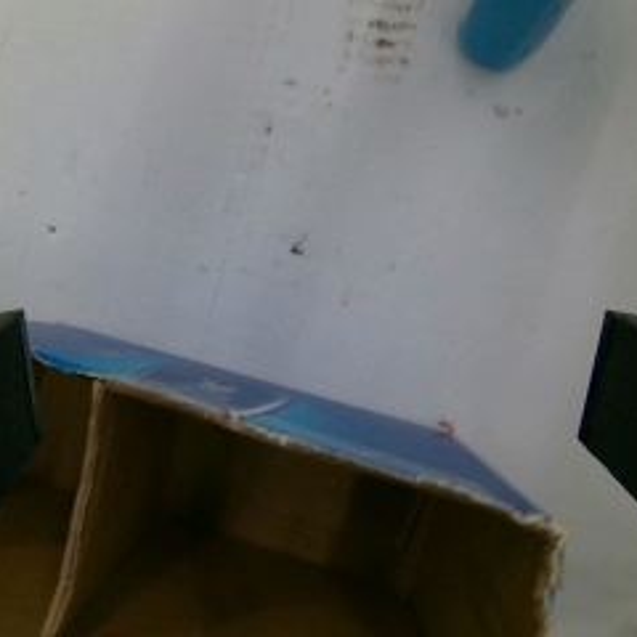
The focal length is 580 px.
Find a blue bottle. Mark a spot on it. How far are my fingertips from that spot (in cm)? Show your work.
Where the fingertips would meet: at (306, 356), depth ≈ 11.4 cm
Blue bottle: at (513, 38), depth ≈ 30.7 cm
Forward = object depth - fingertip depth = 30.7 - 11.4 = 19.3 cm
Right of the fingertips ≈ 12.7 cm
Down from the fingertips ≈ -15.8 cm
Straight-line distance = √(forward² + right² + down²) = √(19.3² + 12.7² + (-15.8)²) = 28.0 cm
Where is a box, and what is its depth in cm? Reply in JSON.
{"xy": [226, 508], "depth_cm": 34.3}
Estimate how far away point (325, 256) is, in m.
0.345
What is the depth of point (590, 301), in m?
0.328
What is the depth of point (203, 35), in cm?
35.8
